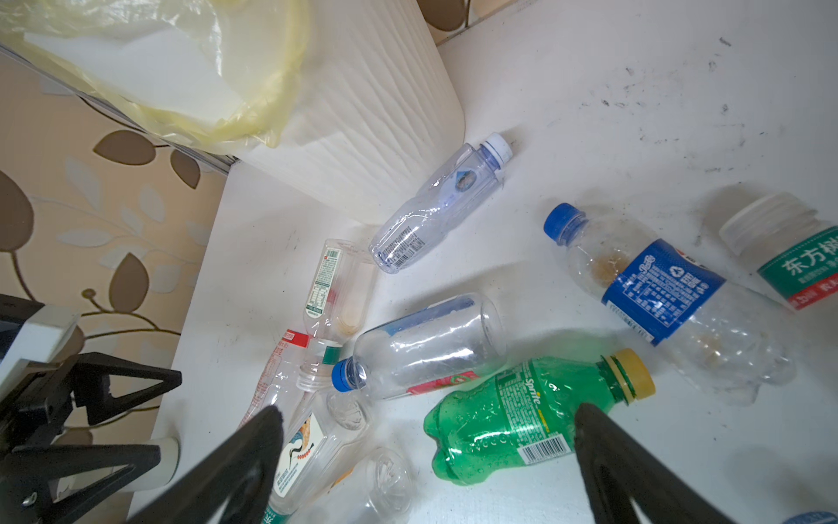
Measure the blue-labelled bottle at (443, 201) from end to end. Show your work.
Physical size ~ 18.2 cm
Endpoints: (377, 264), (506, 142)
Apparent size = sqrt((506 - 377)**2 + (264 - 142)**2) = 178 px
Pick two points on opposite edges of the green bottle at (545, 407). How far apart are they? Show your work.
Physical size ~ 15.3 cm
Endpoints: (437, 443), (649, 374)
Apparent size = sqrt((649 - 437)**2 + (443 - 374)**2) = 223 px
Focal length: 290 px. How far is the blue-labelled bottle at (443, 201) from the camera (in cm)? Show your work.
Distance from the camera = focal length * physical size / apparent size = 290 * 18.2 / 178 = 29.7 cm
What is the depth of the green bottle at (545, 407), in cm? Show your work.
Distance from the camera = focal length * physical size / apparent size = 290 * 15.3 / 223 = 19.9 cm
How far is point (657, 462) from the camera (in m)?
0.070
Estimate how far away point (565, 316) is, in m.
0.257
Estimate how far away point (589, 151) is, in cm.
29.2
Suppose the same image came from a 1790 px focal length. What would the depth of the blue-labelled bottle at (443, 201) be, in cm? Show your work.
Distance from the camera = focal length * physical size / apparent size = 1790 * 18.2 / 178 = 183.0 cm
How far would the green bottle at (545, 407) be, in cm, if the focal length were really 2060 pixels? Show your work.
Distance from the camera = focal length * physical size / apparent size = 2060 * 15.3 / 223 = 141.3 cm
